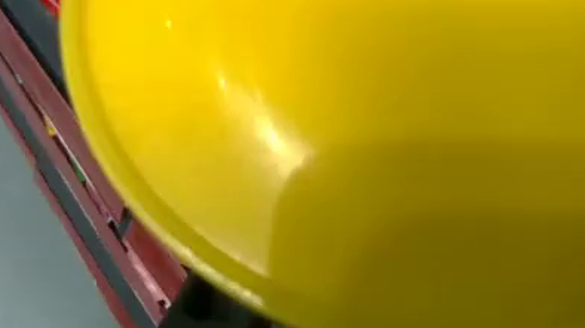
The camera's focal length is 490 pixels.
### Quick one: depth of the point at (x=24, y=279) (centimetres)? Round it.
roughly 128 centimetres

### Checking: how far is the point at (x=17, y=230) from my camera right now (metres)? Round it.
roughly 1.33 metres

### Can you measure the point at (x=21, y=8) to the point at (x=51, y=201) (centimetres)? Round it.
roughly 88 centimetres

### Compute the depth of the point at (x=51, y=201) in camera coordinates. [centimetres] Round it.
roughly 137 centimetres

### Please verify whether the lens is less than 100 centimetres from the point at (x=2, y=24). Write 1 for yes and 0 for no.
1

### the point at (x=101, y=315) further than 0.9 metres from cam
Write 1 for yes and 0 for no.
1

